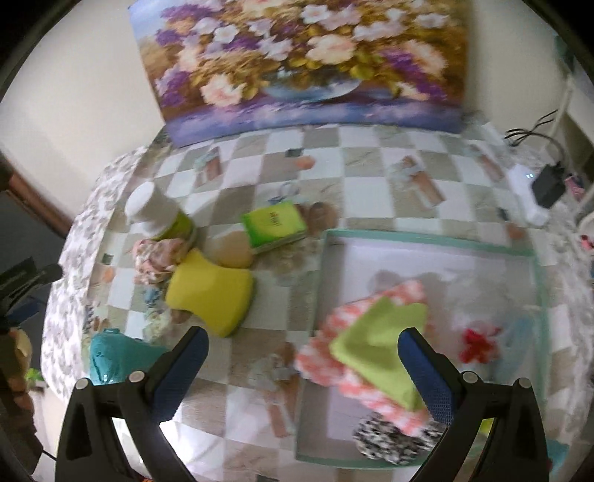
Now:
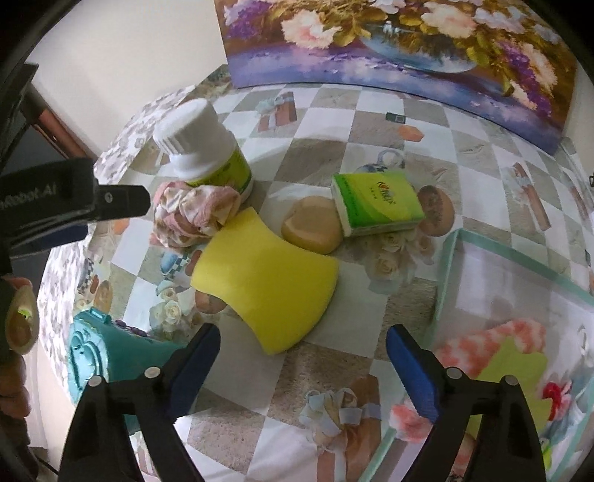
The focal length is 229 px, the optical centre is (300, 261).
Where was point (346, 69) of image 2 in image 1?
[256, 117]
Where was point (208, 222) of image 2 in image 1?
[169, 262]
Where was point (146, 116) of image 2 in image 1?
[108, 179]
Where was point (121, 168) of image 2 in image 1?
[98, 229]
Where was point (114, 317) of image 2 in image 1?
hidden
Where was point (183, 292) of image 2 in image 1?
[163, 313]
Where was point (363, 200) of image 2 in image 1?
[259, 228]
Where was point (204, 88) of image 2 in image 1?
[152, 151]
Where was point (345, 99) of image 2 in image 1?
[256, 146]
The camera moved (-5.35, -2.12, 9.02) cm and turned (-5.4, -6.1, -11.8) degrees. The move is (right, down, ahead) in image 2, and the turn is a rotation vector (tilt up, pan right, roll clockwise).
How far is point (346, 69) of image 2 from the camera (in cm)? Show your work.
In image 1: (256, 117)
Lens distortion: too large to triangulate
Estimated depth ≈ 24.6 cm
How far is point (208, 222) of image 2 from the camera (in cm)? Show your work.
In image 1: (169, 262)
Lens distortion: too large to triangulate
Estimated depth ≈ 15.7 cm
